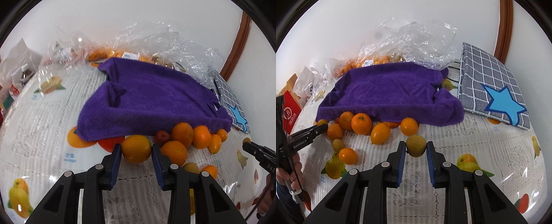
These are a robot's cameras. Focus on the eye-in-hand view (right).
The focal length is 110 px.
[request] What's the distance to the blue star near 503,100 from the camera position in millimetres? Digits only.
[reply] 214
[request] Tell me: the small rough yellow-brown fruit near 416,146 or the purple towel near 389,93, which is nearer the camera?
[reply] small rough yellow-brown fruit
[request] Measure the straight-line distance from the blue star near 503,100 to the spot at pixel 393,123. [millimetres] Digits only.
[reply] 288
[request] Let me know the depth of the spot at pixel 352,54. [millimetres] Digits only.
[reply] 423
